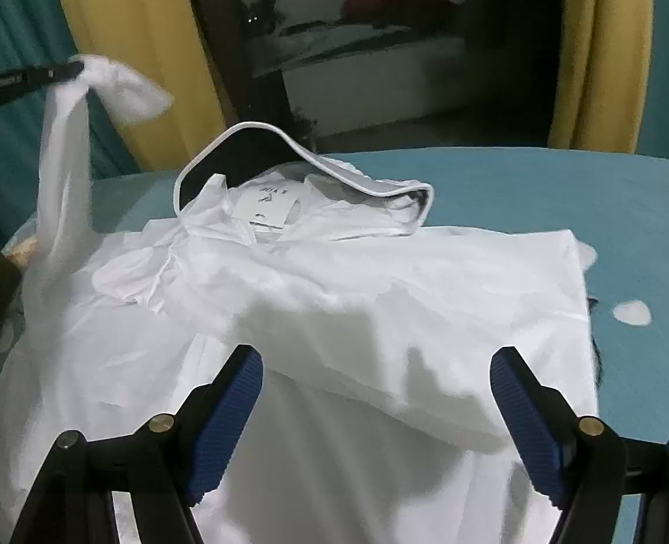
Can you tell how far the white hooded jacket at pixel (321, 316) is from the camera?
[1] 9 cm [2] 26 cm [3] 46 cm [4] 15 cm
2
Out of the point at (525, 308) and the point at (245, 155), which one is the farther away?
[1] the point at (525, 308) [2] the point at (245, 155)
2
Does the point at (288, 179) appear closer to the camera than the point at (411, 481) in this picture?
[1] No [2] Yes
1
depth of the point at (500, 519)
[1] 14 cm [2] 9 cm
1
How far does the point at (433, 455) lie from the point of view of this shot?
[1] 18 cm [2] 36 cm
1
